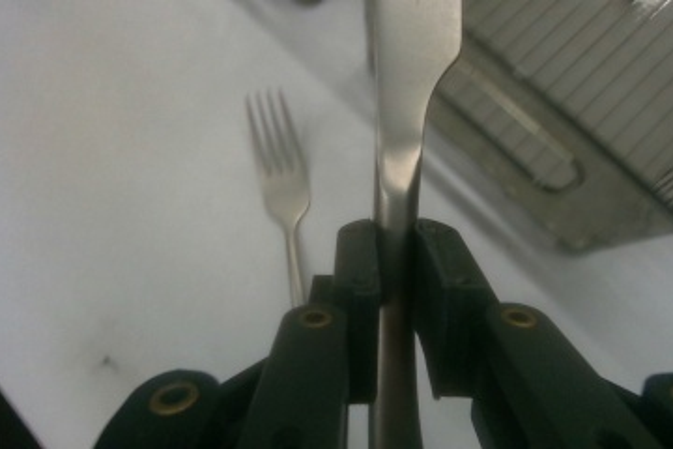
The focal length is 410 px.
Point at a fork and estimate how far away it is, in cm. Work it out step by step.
Position in the image: (281, 163)
Edge pixels: (264, 203), (309, 193)
Size in the image = sqrt((309 - 264)^2 + (203 - 193)^2) = 46 px
Physical size: about 2.4 cm
Depth = focal length * physical size / size in the image = 410 * 2.4 / 46 = 21.4 cm
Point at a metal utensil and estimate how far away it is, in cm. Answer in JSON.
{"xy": [415, 25], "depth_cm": 8.5}
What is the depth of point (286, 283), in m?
0.20
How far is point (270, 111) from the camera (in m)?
0.22
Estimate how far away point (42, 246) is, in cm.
20.8
